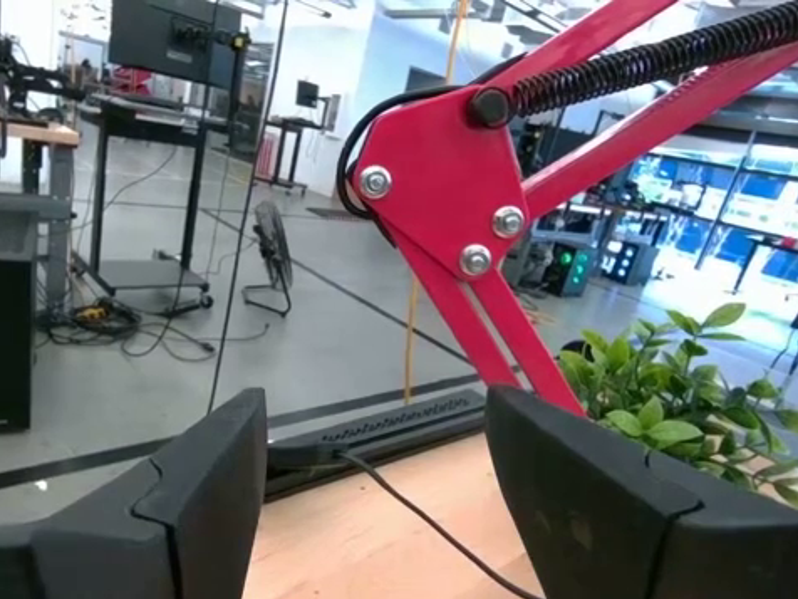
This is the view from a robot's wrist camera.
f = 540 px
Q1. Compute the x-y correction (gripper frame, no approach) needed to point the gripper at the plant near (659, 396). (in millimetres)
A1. Move the gripper 221 millimetres right and 129 millimetres down.

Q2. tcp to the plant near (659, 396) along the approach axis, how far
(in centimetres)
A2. About 23.2 centimetres along the axis.

